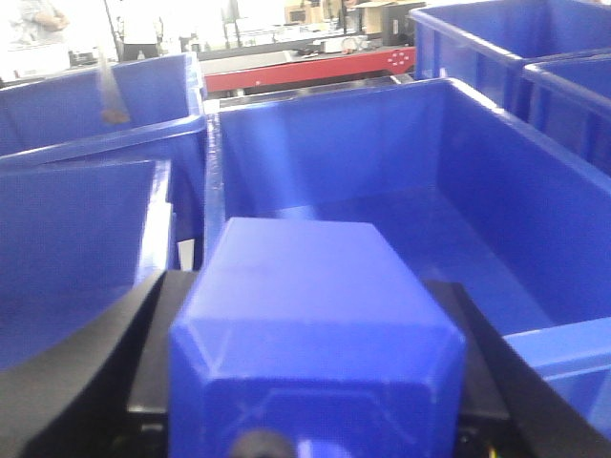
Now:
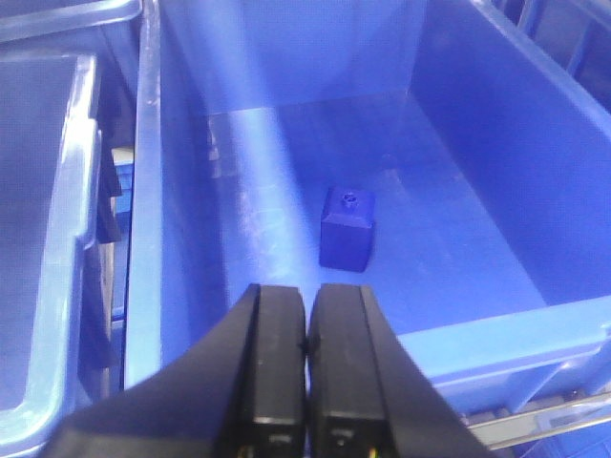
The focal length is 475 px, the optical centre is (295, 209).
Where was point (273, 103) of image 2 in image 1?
[315, 201]
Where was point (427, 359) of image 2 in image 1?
hidden
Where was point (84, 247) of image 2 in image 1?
hidden
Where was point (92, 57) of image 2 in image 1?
[167, 161]
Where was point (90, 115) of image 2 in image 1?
[167, 200]
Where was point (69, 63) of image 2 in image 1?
[149, 167]
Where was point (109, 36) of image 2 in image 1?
[180, 147]
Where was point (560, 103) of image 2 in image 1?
[567, 175]
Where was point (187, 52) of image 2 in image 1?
[241, 159]
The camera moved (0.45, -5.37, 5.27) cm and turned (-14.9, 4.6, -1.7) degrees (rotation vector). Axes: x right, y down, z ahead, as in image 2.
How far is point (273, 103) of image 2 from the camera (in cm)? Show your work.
Match in image 1: (315, 201)
Lens distortion: small
With the camera's turn undone = (315, 201) rotated by (14.9, -4.6, 1.7) degrees = (279, 74)
Parallax in y = 74 - 103 = -29 px
Pixels from centre = 74 - 209 = -135 px
Depth = (focal length * move down - pixels from centre * move ahead) / parallax = (475 * (-5.37) - (-135) * 5.27) / (-29) = (-2550.75 - (-711.45)) / (-29) = -1839.3 / (-29) = 63.4 cm
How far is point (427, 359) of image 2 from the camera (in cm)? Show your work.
Match in image 1: hidden, so can't triangulate
Depth by eye: about 22.9 cm
